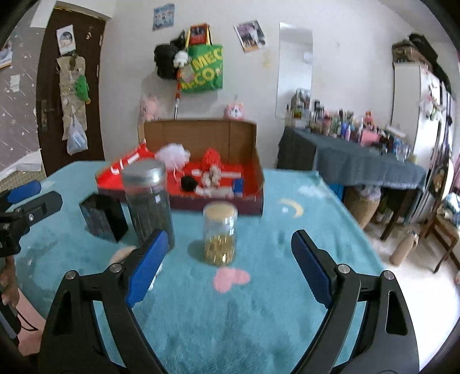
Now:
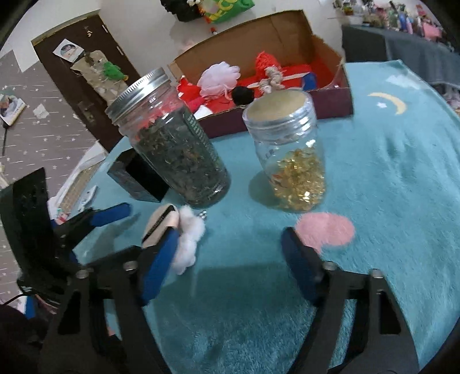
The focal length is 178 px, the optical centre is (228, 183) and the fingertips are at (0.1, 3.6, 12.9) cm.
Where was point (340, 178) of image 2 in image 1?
[244, 251]
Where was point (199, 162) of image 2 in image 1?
[165, 229]
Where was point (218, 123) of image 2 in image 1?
[172, 201]
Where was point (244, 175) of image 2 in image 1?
[184, 240]
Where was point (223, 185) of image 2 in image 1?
[171, 245]
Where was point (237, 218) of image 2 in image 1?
[180, 265]
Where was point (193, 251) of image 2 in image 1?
[153, 281]
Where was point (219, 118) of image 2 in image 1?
[174, 199]
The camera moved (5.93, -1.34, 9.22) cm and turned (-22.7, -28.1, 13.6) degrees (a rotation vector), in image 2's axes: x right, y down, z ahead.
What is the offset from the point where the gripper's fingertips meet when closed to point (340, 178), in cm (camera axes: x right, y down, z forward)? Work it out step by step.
Match in image 1: (244, 251)
Lens distortion: too large to triangulate
Depth by eye ~ 12.5 cm
Right of the camera ~ 9.1 cm
Down from the camera ~ -0.4 cm
From the fingertips = (right, down, depth) - fingertips = (9.1, -0.4, 12.5) - (0.1, 3.6, 12.9) = (9.0, -4.0, -0.4) cm
Between the fingers? no
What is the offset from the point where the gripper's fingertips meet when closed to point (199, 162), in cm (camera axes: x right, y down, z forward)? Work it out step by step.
Match in image 1: (165, 229)
Lens distortion: too large to triangulate
Depth by eye ~ 14.5 cm
Right of the camera = (x - centre x) * depth / focal length = (199 - 228) * 14.5 / 178 = -2.4 cm
Down from the camera = (y - centre y) * depth / focal length = (162 - 183) * 14.5 / 178 = -1.7 cm
From the fingertips = (right, down, depth) - fingertips = (-2.4, -1.7, 14.5) - (0.1, 3.6, 12.9) = (-2.5, -5.3, 1.6) cm
Between the fingers? no
